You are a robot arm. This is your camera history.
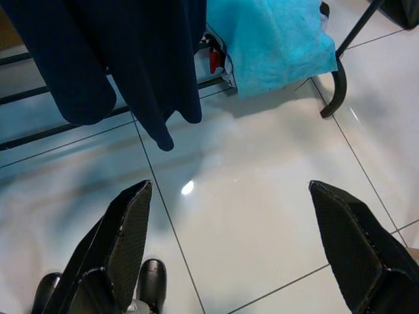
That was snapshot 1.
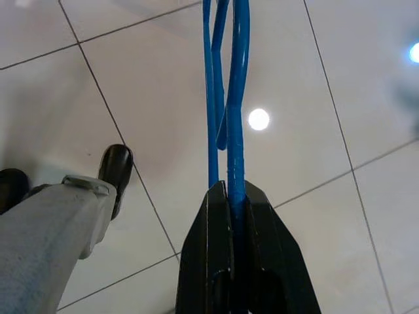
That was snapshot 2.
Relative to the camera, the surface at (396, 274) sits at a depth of 0.91 m.
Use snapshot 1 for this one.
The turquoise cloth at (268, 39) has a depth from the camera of 0.66 m.
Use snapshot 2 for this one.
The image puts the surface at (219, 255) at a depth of 0.07 m.
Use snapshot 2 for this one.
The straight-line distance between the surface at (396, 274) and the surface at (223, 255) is 1.13 m.
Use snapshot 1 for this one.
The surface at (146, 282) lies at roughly 0.64 m from the camera.
